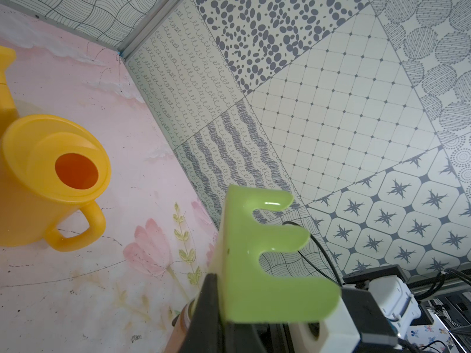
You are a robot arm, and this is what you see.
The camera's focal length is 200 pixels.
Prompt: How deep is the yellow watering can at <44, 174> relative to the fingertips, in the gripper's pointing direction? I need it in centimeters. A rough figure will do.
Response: It's 9 cm.

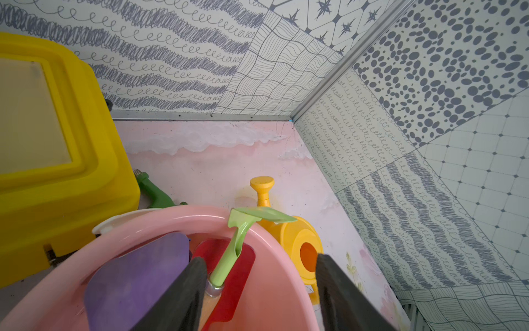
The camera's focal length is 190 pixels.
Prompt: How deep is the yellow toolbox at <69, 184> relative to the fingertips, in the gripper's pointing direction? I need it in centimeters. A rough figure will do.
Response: It's 4 cm.

